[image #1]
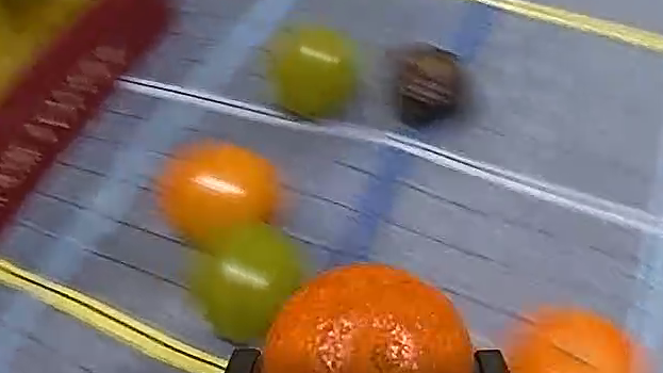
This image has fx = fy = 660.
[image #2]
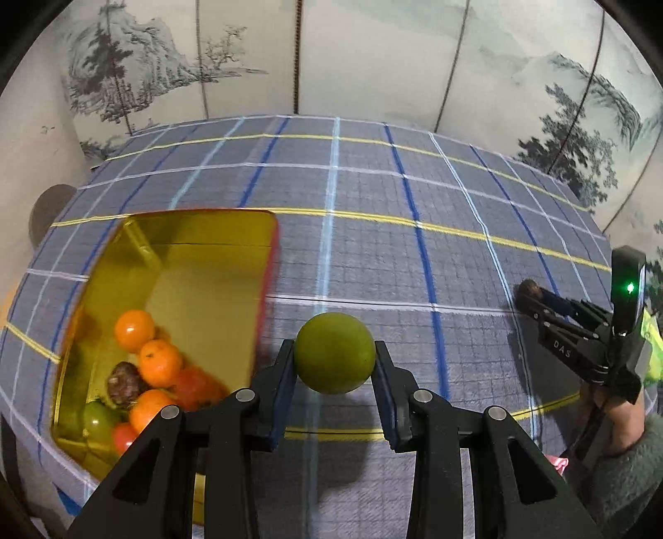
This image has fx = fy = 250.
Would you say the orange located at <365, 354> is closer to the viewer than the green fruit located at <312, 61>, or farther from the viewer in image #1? closer
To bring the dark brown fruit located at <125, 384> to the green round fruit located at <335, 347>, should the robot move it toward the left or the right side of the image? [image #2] right
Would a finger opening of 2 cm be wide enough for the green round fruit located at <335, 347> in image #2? no
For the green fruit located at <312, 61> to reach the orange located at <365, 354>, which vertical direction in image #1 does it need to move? down
